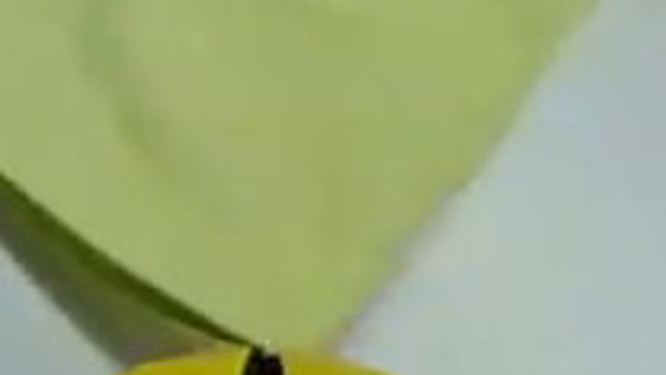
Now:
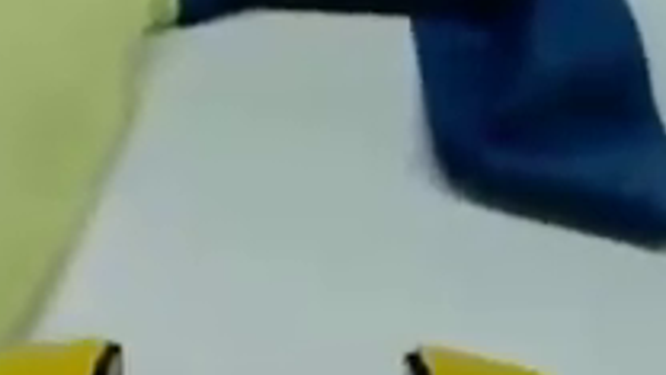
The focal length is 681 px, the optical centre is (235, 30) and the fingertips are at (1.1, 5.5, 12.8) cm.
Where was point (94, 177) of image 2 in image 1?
[558, 30]
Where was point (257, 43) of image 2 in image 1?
out of view
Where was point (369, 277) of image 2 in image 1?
out of view
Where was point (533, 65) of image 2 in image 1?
out of view
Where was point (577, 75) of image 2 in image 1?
out of view
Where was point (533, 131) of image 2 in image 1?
out of view
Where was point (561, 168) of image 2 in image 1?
out of view
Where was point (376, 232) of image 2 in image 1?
out of view
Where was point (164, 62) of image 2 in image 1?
out of view
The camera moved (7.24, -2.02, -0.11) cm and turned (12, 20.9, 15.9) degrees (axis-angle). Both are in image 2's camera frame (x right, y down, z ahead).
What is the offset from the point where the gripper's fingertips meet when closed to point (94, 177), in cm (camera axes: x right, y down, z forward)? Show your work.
In image 1: (558, 30)
Lens distortion: too large to triangulate
Depth ≈ 20.9 cm
Right of the camera ≈ -4.5 cm
Down from the camera ≈ 4.7 cm
Offset = (right, down, depth) − fingertips = (-4.5, 4.7, 20.9) − (1.1, 5.5, 12.8) = (-5.6, -0.8, 8.1) cm
Between the fingers? no
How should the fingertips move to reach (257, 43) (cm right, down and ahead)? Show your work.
In image 1: out of view, so can't triangulate
Depth ≈ 26.1 cm
Right of the camera = (x − centre x) × depth / focal length = (257 − 235) × 26.1 / 681 = 0.8 cm
Down from the camera = (y − centre y) × depth / focal length = (43 − 30) × 26.1 / 681 = 0.5 cm
Offset = (right, down, depth) − fingertips = (0.8, 0.5, 26.1) − (1.1, 5.5, 12.8) = (-0.3, -5.0, 13.3) cm
Between the fingers? no
